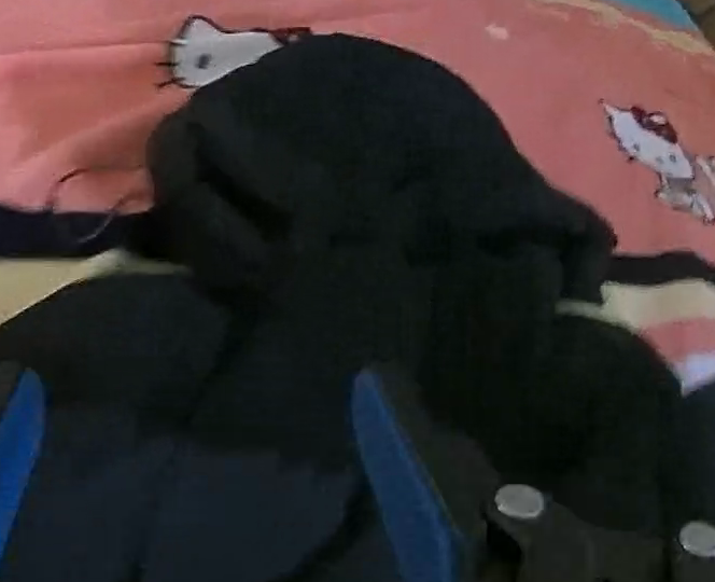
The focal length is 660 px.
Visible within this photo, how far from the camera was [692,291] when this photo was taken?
0.60 m

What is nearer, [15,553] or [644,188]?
[15,553]

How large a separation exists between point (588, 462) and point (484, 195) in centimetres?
19.4

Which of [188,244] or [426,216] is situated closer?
[188,244]

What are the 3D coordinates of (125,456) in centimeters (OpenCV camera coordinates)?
(-9.5, 7.3, 26.4)

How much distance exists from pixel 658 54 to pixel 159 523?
3.362ft

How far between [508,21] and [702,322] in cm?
48.0

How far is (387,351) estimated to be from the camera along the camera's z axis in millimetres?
368

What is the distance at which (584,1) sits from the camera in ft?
3.22

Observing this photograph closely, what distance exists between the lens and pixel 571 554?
0.08m

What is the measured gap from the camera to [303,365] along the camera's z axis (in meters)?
0.35

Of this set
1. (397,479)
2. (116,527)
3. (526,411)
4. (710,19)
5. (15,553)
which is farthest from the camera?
(710,19)

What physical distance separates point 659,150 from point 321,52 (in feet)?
1.73

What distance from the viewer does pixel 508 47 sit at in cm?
77.7

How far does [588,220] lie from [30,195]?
0.41 metres

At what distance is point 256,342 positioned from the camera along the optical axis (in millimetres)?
340

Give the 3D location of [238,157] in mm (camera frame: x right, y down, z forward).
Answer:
(-64, -72, 349)

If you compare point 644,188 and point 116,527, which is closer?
point 116,527

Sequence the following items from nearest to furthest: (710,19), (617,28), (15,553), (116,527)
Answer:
1. (15,553)
2. (116,527)
3. (617,28)
4. (710,19)

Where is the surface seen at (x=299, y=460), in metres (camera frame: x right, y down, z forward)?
(-0.025, 0.080, 0.307)

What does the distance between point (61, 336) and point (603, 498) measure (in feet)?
0.97

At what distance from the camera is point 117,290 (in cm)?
31.4

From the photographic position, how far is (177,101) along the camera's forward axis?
47.2 cm
